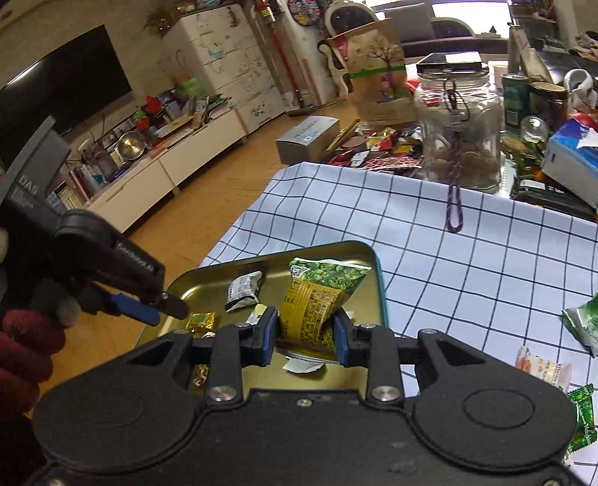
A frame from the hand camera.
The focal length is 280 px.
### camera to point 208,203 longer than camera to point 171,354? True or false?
True

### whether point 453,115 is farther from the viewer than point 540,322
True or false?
True

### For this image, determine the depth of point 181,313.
Around 8.4 inches

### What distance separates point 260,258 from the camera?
Around 14.5 inches

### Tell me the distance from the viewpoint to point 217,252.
Around 18.5 inches

